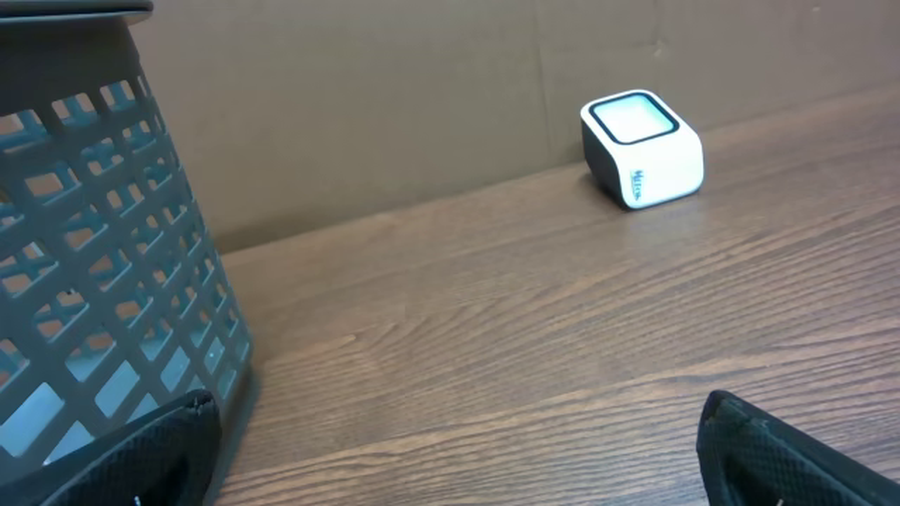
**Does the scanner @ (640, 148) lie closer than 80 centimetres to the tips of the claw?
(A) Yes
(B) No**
A

